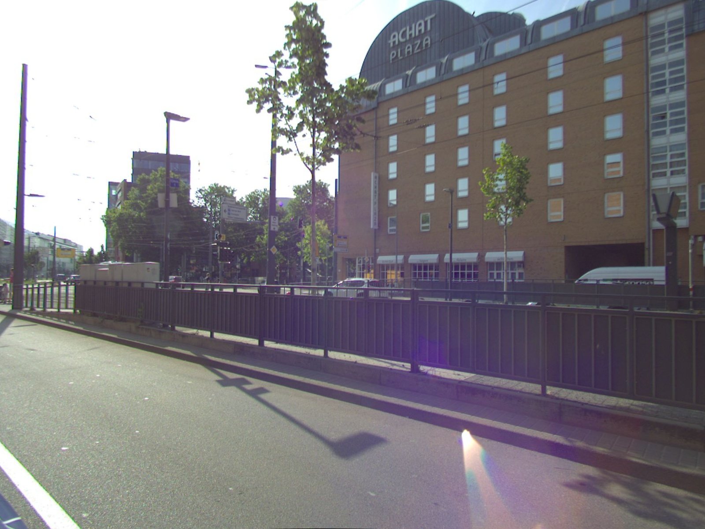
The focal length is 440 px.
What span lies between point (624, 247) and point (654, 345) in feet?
121

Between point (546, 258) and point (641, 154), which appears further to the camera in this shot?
point (546, 258)

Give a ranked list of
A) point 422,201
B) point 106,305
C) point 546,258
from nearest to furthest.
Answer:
1. point 106,305
2. point 546,258
3. point 422,201

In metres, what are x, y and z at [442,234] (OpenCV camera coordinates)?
(8.28, -2.71, 41.43)

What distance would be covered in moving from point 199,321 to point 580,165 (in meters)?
33.8

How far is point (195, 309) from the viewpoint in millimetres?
8152

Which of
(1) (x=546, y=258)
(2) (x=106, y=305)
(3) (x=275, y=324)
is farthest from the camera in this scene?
(1) (x=546, y=258)

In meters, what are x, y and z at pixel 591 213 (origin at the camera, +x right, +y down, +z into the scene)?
(17.52, -3.65, 33.49)

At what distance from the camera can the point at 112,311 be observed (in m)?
10.7

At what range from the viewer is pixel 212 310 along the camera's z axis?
7808mm

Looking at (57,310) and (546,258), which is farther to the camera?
(546,258)

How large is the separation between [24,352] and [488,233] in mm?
35442

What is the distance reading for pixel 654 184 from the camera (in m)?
31.2

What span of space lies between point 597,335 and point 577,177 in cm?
3432

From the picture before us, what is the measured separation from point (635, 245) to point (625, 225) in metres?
2.59

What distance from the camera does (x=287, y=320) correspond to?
21.5ft

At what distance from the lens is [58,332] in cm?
1093

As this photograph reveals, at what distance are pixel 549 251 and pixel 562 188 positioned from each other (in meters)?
4.76

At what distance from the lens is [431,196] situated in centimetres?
4239

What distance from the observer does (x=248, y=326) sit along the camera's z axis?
23.4 feet

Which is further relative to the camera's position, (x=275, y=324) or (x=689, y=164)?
(x=689, y=164)

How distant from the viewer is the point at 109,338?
30.5 ft

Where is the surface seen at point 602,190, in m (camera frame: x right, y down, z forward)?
(18.04, -5.24, 33.09)
